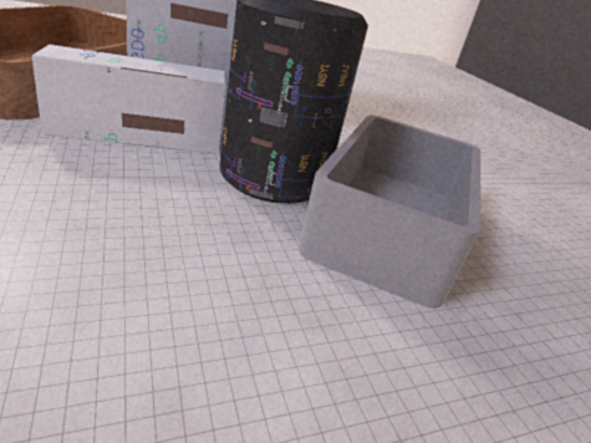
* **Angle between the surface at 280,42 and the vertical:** 0 deg
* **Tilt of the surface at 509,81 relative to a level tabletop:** 90 deg
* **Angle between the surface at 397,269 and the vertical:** 0 deg
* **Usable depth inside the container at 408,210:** 4.0 cm
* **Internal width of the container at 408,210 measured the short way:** 6.7 cm
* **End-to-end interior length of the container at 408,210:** 11.5 cm
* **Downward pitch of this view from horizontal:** 33 deg
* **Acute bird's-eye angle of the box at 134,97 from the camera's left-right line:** 8 deg
